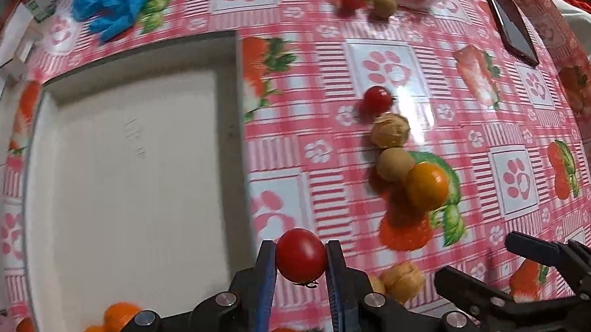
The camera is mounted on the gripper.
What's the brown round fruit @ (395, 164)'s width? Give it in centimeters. 2.5 cm
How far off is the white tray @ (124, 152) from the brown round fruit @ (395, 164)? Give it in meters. 0.213 m
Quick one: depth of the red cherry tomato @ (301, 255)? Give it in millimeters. 110 mm
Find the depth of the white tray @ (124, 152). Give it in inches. 7.3 in
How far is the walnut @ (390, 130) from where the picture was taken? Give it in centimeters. 18.6 cm
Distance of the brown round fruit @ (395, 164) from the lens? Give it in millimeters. 185 mm
